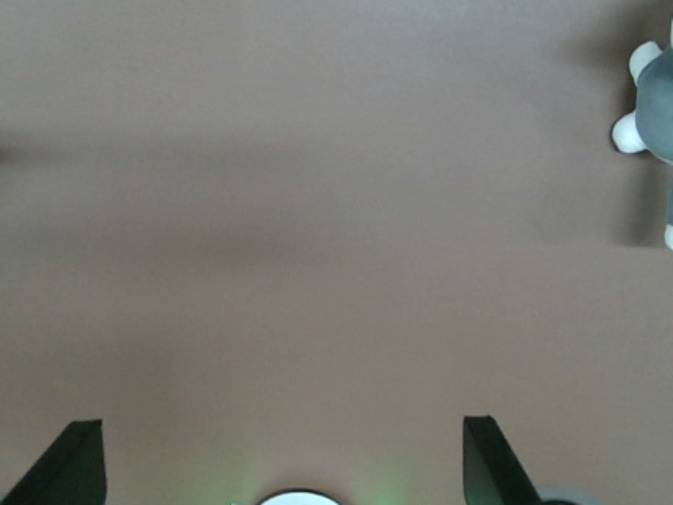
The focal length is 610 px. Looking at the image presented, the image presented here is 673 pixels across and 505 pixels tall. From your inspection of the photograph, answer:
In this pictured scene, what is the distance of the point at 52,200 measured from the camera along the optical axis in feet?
2.153

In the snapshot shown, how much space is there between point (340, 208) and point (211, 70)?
0.652ft

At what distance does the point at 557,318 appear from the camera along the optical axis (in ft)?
2.309

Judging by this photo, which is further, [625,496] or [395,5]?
[625,496]

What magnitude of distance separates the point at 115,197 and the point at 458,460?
1.674 ft

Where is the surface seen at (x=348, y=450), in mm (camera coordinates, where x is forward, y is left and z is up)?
(759, -14, -239)

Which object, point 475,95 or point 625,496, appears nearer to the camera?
point 475,95

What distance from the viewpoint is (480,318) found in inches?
27.67

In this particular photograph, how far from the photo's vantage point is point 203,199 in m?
0.656

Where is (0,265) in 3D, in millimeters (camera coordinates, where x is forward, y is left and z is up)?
(680, 380, -14)

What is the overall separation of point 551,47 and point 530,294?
270mm

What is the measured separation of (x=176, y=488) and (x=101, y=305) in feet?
0.839

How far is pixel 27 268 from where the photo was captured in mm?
681

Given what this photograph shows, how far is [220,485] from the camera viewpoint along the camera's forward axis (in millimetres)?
775

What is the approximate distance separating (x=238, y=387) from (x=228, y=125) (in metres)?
0.309

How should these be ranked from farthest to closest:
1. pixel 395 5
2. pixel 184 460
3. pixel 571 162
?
1. pixel 184 460
2. pixel 571 162
3. pixel 395 5

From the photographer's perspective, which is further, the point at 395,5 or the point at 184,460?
the point at 184,460

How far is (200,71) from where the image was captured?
2.010 feet

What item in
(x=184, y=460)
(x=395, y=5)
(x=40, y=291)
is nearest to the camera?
(x=395, y=5)

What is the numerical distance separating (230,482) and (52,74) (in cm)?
52.2

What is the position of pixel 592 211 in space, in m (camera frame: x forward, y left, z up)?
(0.663, -0.277, 0.045)

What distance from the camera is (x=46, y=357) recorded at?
2.352ft

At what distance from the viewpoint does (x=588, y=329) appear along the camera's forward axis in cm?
70.8
